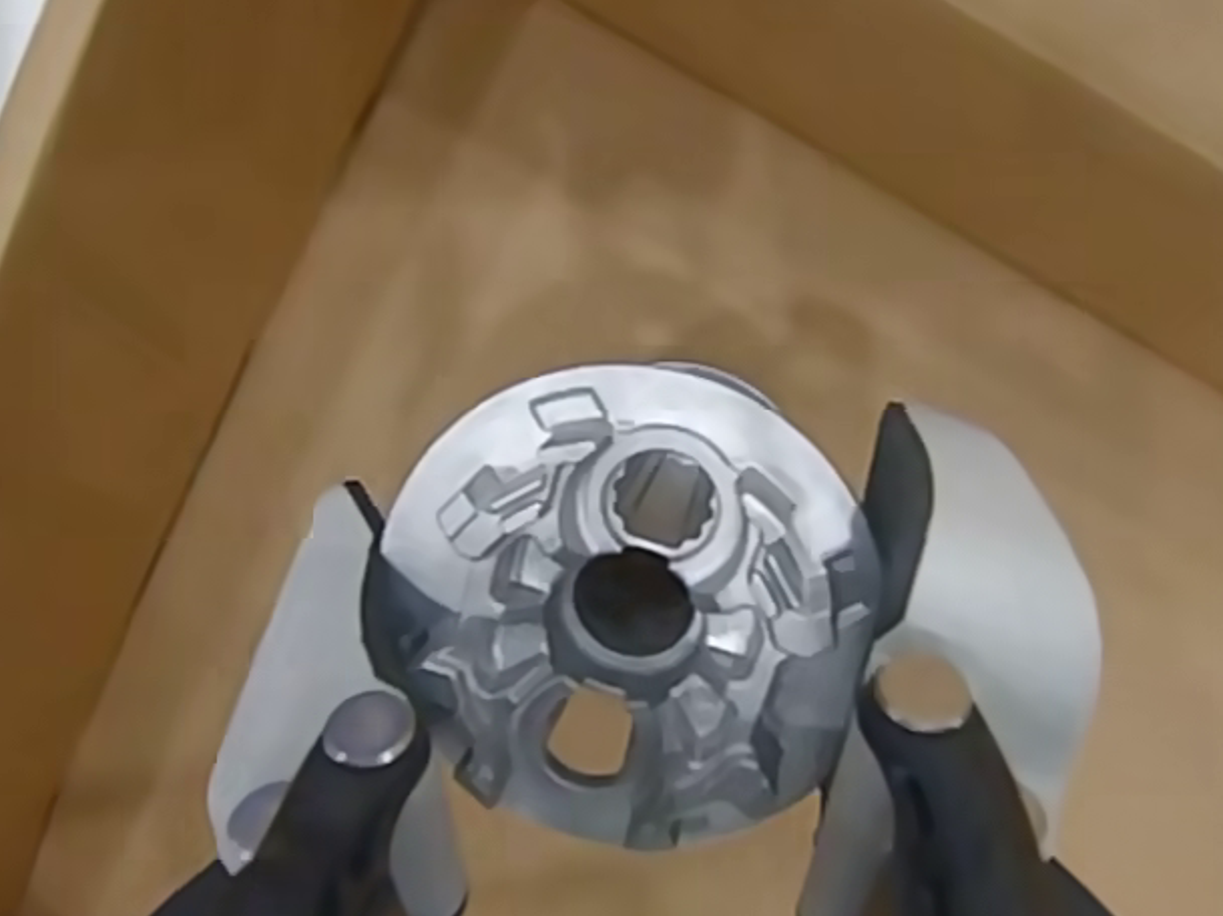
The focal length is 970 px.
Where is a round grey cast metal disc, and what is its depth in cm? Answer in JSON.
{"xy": [631, 533], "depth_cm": 11.0}
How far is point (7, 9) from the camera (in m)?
0.195
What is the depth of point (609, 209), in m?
0.183
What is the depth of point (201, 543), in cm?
18.6
